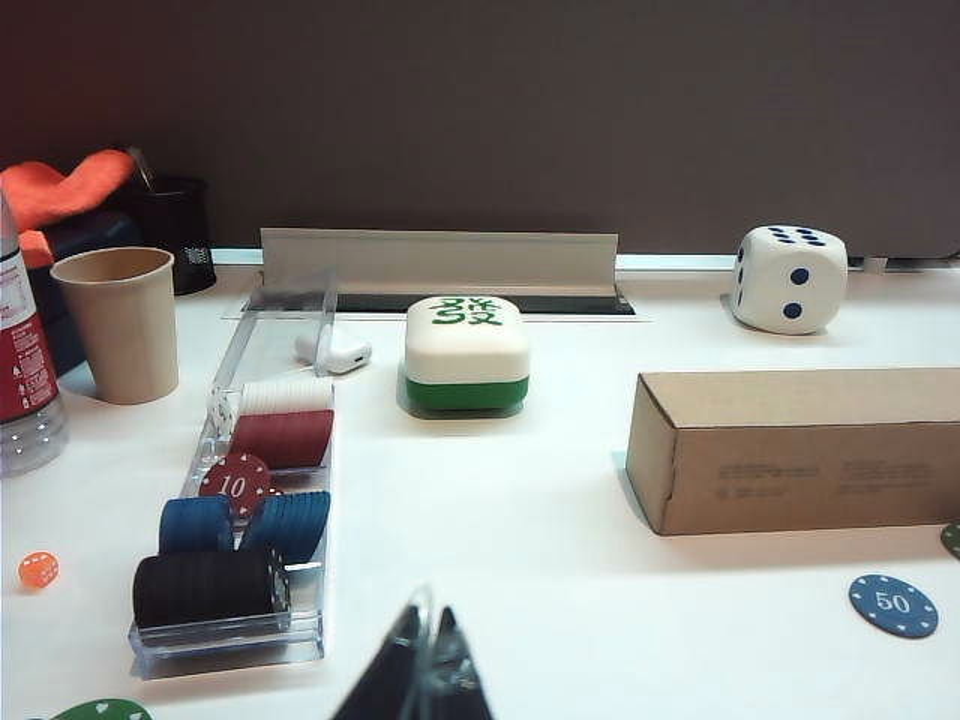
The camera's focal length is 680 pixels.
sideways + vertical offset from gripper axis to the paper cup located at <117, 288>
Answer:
The sideways and vertical offset from the gripper's axis to the paper cup located at <117, 288> is 0.232m to the left and 0.090m down.
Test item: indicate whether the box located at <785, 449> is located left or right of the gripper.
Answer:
To line up with the box located at <785, 449>, the gripper must shift right.
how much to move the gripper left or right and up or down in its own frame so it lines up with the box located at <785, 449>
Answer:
The sideways and vertical offset from the gripper's axis to the box located at <785, 449> is 0.158m to the right and 0.131m down.
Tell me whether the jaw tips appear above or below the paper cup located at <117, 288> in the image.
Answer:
In the image, the jaw tips are below the paper cup located at <117, 288>.
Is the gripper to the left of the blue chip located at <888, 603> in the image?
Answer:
yes
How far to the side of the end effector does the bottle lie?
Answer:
The lateral offset of the bottle from the gripper fingertips is 0.258m to the left.
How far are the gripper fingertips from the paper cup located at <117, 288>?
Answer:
The distance from the fingertips to the paper cup located at <117, 288> is 0.417m.
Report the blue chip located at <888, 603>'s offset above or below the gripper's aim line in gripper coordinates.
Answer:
The gripper's vertical error to the blue chip located at <888, 603>, expressed in its own frame, is 0.181m down.
